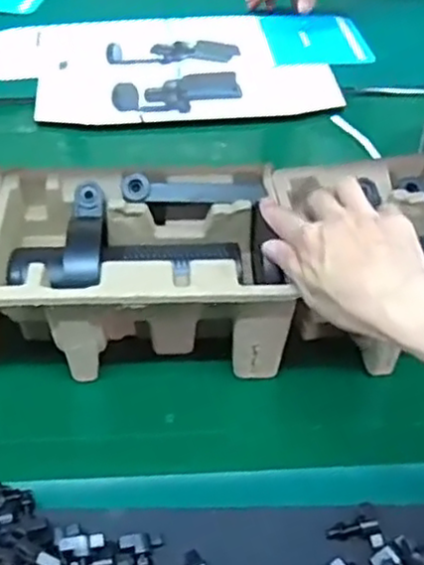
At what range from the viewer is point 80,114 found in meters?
0.778

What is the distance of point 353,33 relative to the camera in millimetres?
958

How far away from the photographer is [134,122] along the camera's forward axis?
77.8 cm

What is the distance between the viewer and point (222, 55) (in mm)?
884

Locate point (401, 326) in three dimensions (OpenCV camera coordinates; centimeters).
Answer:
(9.9, 2.2, 37.4)

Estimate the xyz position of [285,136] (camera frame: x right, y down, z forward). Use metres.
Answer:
(0.083, -0.164, 0.780)

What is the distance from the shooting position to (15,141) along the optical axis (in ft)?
2.439

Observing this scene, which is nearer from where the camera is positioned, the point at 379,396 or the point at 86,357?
the point at 86,357

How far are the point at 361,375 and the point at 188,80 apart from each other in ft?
1.443

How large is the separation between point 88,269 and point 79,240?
26 mm

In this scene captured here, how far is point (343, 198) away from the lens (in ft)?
1.512

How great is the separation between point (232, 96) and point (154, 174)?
29.3cm

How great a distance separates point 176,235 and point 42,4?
1.998ft

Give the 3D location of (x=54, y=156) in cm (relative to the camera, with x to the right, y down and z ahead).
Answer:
(-17.1, -13.7, 74.1)

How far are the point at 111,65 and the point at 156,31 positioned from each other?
11.9 centimetres

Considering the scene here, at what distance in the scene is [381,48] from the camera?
1.176m

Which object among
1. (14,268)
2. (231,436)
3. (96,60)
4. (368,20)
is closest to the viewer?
(14,268)

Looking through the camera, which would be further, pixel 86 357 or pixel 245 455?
pixel 245 455

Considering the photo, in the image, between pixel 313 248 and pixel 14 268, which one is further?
pixel 14 268

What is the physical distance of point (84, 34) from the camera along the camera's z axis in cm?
92.6

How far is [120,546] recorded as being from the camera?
0.425 metres

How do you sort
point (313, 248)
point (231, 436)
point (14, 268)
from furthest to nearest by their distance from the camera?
point (231, 436) > point (14, 268) > point (313, 248)

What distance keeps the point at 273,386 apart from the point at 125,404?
0.119 meters
